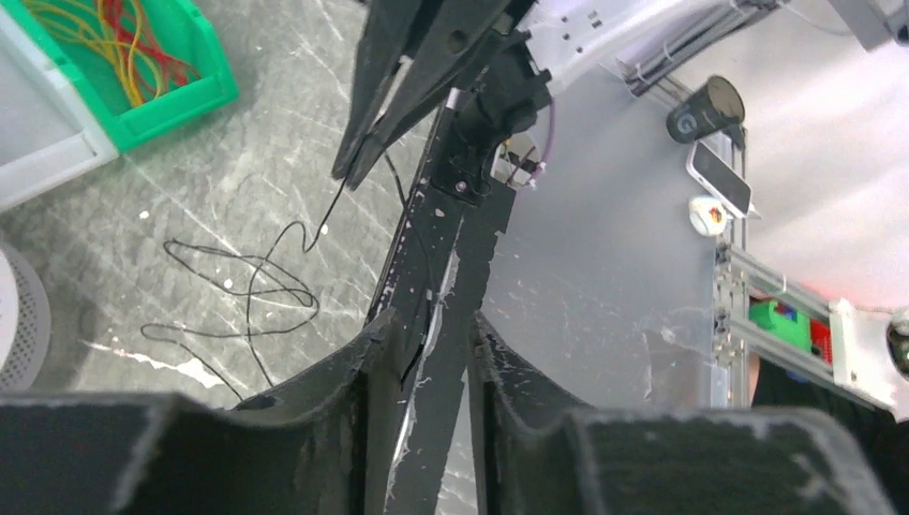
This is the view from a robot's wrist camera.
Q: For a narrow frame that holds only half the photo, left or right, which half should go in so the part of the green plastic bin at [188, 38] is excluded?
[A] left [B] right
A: [B]
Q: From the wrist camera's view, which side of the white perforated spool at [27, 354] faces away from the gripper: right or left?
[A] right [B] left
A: [B]
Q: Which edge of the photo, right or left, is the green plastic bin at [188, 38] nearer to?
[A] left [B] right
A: [A]
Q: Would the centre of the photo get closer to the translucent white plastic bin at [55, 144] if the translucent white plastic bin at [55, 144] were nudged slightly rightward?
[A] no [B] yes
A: [B]
